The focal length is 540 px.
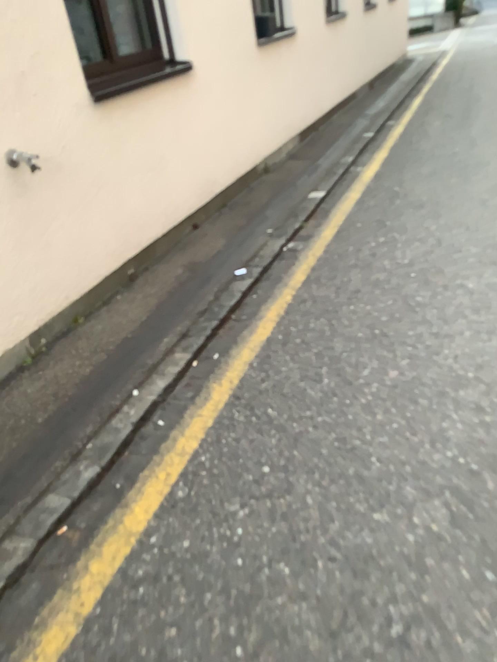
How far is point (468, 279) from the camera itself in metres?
2.78

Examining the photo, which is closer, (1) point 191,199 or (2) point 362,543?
(2) point 362,543

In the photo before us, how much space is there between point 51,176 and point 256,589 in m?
2.07

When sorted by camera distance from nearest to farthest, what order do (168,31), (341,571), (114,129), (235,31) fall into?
1. (341,571)
2. (114,129)
3. (168,31)
4. (235,31)

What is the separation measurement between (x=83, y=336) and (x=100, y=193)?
2.64 ft

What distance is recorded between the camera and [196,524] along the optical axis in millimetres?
1635

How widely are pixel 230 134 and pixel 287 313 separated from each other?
234cm

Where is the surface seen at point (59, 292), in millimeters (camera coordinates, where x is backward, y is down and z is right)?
(-2717, -159, -943)

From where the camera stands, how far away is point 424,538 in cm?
147

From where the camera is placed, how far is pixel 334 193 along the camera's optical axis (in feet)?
14.8

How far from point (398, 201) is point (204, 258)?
5.29 ft

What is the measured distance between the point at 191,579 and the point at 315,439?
65 centimetres

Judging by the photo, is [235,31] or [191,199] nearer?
[191,199]

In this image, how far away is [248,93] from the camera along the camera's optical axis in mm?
4812

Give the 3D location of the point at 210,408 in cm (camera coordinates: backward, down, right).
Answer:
(-216, 34, -15)

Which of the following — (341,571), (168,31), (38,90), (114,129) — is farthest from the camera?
(168,31)

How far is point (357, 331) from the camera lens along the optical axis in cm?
250

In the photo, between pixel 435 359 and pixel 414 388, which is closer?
pixel 414 388

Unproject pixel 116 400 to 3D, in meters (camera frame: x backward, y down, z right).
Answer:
(-2.23, 0.32, -0.54)

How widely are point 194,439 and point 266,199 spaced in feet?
9.67

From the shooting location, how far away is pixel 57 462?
1.93m

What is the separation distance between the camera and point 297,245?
3.61 metres

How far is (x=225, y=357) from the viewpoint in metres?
2.49
